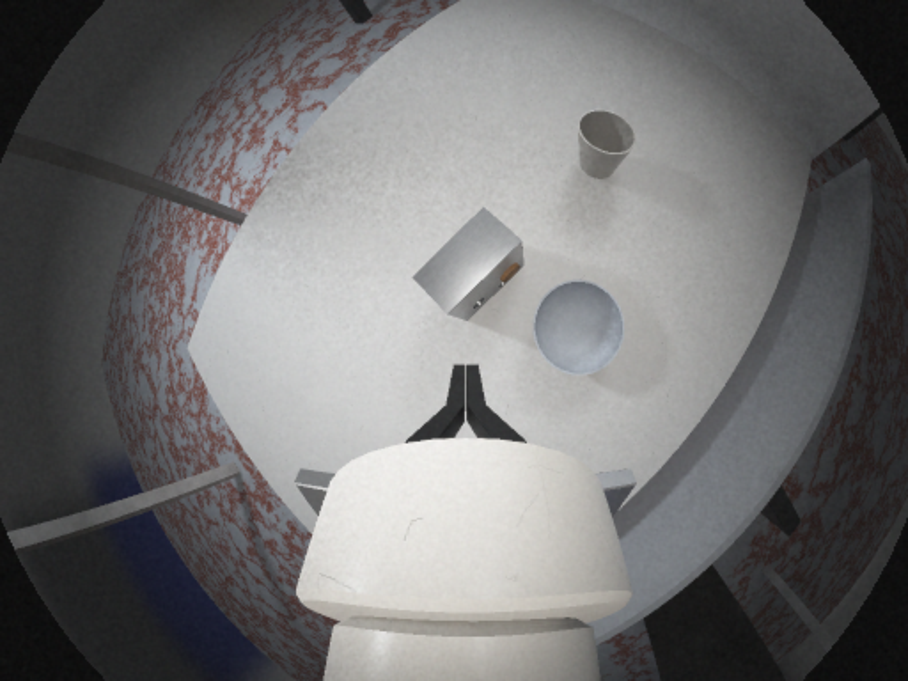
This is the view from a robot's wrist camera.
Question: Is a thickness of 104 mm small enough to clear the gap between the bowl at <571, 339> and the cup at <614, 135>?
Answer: yes

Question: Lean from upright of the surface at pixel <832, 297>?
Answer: 0°

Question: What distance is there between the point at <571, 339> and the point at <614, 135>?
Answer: 329 mm

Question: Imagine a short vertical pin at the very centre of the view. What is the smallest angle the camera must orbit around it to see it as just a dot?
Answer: 14°

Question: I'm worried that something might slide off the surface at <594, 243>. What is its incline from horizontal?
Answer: 0°

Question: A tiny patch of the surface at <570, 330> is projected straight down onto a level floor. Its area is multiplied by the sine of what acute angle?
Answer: 90°

